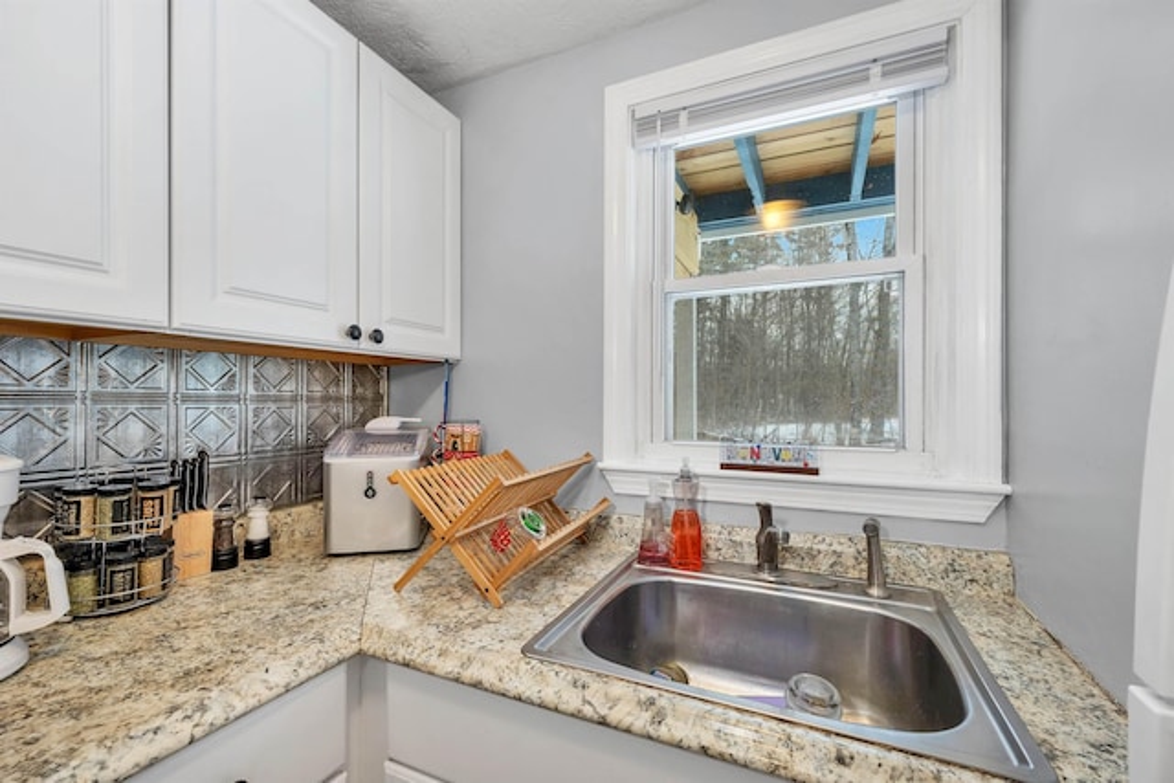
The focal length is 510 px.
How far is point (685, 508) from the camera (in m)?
1.216
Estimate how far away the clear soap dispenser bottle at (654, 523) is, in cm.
124.0
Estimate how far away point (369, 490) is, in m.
1.313
